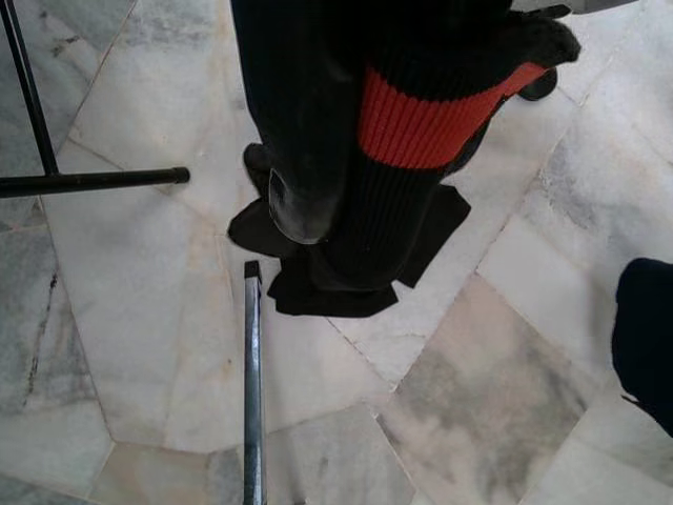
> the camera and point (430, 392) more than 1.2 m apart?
No.
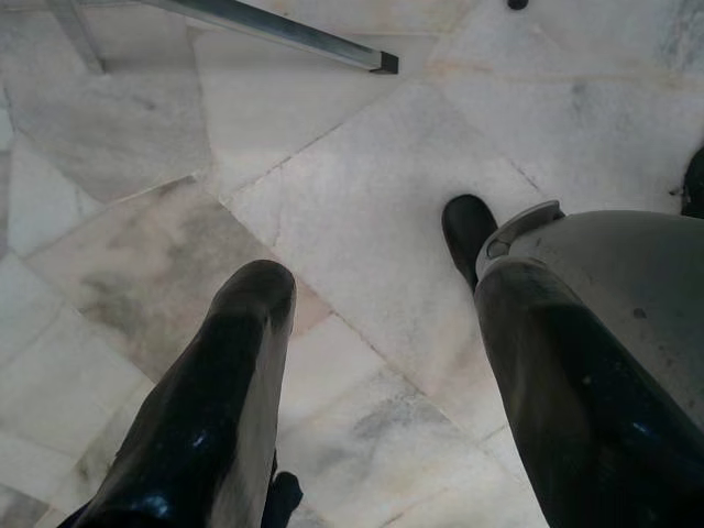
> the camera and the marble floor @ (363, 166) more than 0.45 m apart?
Yes.
